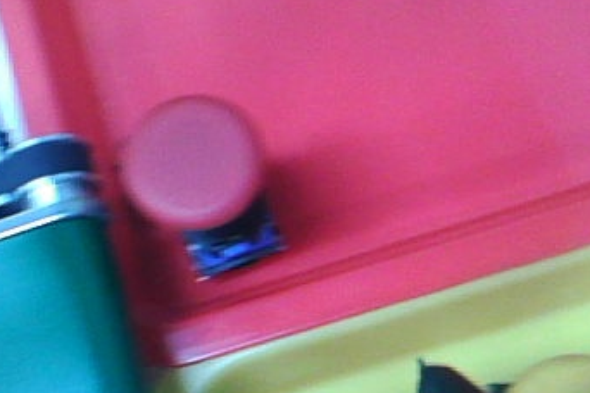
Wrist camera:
For the longest reach from an image edge to the red tray seen at 475,23, should the arm enter from the left or right edge?

left

From which side should air be blown at the red tray seen at 475,23 to move it toward the photo's middle, right or left?

right

